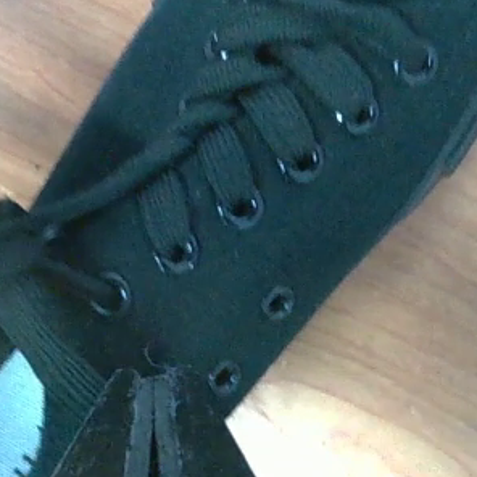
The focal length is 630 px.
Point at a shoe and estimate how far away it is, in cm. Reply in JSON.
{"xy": [323, 63], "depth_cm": 13.4}
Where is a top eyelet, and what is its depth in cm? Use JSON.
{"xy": [419, 76], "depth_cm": 13.6}
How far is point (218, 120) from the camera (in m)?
0.14
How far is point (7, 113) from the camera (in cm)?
20.7
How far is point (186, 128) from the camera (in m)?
0.14
